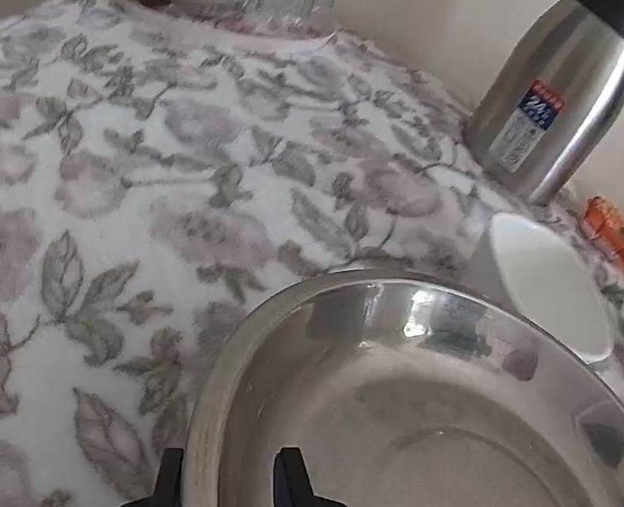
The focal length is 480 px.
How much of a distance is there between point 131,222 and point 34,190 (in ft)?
0.223

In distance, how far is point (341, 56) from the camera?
1.795ft

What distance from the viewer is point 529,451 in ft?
0.625

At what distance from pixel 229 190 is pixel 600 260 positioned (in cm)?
41.7

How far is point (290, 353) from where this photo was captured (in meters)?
0.157

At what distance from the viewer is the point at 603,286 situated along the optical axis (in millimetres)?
432

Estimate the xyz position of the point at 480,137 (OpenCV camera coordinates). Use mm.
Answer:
(182, -128, 485)

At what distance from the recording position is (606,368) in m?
0.364

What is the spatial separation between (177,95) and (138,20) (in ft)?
0.545

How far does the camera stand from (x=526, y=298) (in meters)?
0.358

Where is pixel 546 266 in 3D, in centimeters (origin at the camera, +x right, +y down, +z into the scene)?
(17.9, 0.3, 33.7)

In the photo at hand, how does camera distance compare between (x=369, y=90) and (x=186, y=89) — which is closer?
(x=186, y=89)

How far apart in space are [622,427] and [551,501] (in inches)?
2.21

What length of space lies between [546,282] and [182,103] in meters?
0.316

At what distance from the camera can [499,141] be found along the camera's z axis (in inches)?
18.30

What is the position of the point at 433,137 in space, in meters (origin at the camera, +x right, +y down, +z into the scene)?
(0.129, -0.123, 0.485)

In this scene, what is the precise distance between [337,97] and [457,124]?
162 millimetres

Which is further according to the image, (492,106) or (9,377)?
(492,106)

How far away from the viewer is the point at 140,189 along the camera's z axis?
29.0 cm

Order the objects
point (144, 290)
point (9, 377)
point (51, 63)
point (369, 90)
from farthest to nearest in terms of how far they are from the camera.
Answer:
point (369, 90) > point (51, 63) > point (144, 290) > point (9, 377)

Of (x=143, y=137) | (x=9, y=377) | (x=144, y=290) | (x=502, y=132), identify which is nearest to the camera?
(x=9, y=377)

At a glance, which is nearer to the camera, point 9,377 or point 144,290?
point 9,377

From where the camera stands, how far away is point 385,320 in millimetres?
189
